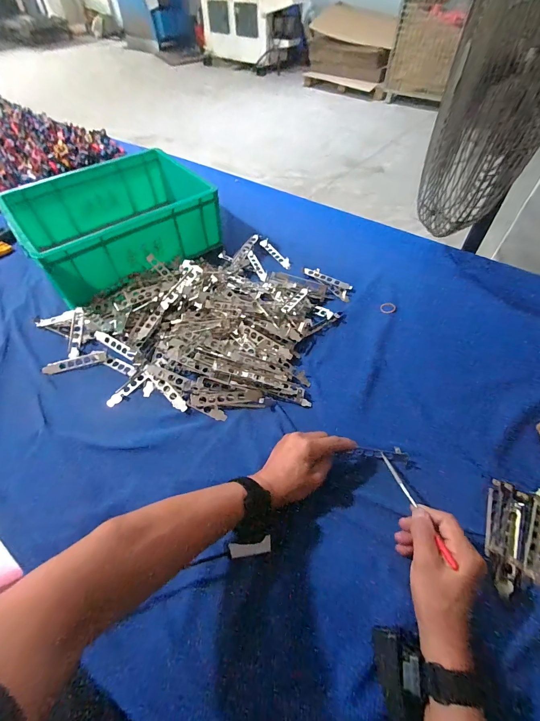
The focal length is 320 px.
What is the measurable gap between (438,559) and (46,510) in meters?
0.515

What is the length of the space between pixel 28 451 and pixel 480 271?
1004mm

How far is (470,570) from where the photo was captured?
0.319 m

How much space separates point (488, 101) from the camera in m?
0.599

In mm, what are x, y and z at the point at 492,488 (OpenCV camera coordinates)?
(318, 183, 459)

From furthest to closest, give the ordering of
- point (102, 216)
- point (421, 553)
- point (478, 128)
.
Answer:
point (102, 216), point (478, 128), point (421, 553)

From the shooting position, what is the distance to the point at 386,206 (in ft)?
8.093

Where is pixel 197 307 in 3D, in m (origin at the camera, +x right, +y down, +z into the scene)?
(-0.153, -0.111, 0.677)

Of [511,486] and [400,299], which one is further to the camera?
[400,299]

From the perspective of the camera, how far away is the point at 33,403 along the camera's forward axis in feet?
1.872

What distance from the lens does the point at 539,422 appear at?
1.665 feet

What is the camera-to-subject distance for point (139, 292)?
0.664 m

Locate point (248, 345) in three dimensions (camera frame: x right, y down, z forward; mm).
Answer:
(-41, -29, 609)

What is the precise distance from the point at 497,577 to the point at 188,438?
45.5 cm

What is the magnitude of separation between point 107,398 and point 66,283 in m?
0.272

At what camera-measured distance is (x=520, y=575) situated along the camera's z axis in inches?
15.21

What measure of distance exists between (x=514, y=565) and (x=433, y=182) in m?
0.750

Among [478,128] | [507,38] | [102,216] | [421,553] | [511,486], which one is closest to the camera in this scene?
[421,553]

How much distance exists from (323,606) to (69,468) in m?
0.416

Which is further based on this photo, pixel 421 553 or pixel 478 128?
pixel 478 128

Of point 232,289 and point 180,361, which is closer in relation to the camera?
point 180,361

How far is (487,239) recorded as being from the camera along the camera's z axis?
1056mm

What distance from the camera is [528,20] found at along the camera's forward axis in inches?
20.55
